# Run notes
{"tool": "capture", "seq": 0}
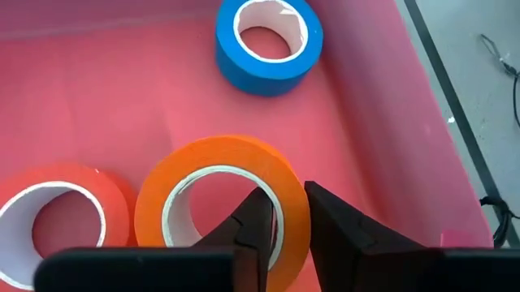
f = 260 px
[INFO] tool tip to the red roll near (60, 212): 11.7 cm.
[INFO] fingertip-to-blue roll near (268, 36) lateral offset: 0.6 cm left.
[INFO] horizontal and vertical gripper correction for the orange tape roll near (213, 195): 3.8 cm left and 2.3 cm down.
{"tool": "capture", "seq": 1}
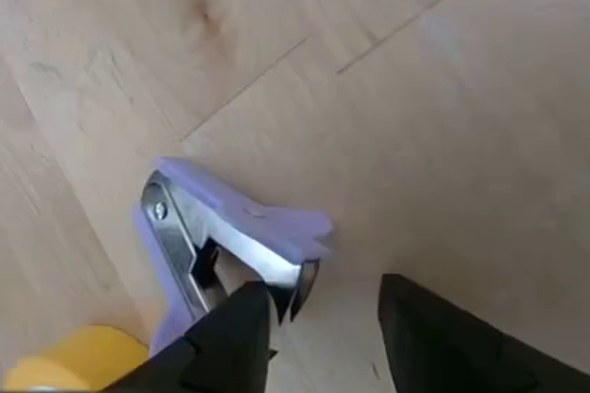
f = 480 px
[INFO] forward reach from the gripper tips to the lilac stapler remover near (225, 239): 0.8 cm.
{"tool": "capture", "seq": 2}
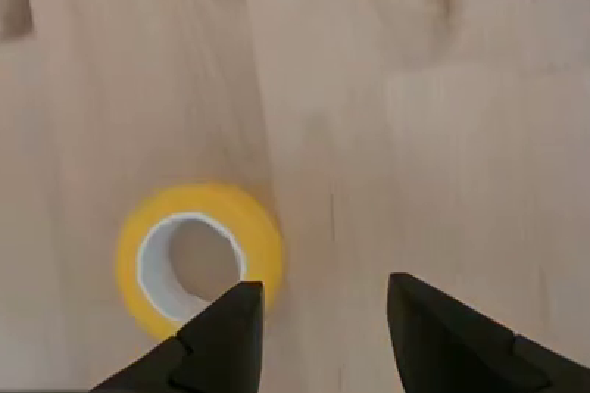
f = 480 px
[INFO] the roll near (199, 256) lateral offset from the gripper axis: 4.5 cm left.
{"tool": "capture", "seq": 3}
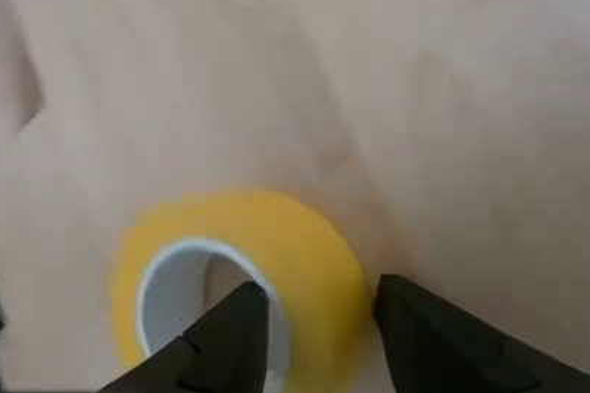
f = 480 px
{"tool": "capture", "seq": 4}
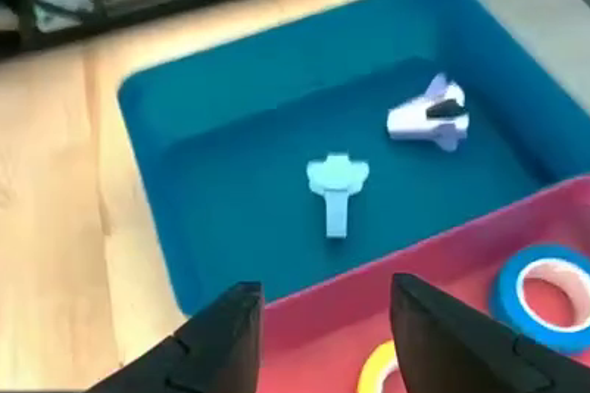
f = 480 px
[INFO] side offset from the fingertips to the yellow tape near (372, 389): 3.7 cm right.
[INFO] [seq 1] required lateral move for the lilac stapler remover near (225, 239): Left.
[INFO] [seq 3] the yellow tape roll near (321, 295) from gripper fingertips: 1.7 cm.
